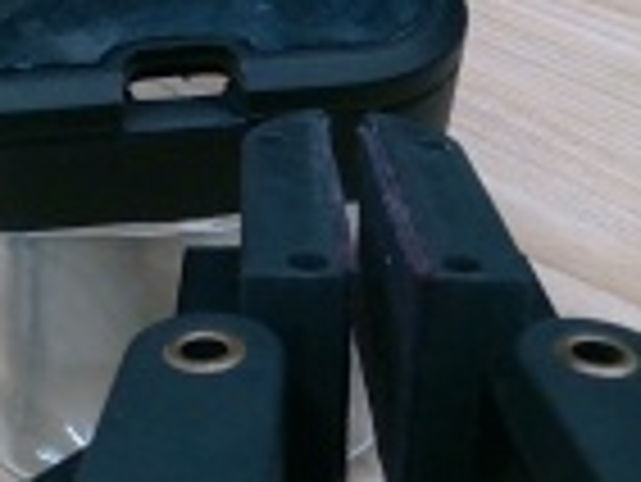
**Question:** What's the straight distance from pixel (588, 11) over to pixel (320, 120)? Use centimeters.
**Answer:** Around 20.4 centimeters.

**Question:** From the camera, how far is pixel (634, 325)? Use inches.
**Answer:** 7.9 inches.

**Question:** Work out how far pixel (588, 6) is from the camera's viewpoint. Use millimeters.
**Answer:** I'd estimate 284 millimeters.

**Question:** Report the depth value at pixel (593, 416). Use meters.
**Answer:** 0.066 meters.

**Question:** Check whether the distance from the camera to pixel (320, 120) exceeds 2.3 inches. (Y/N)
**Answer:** Y

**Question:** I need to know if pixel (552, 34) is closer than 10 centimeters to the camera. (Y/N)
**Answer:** N

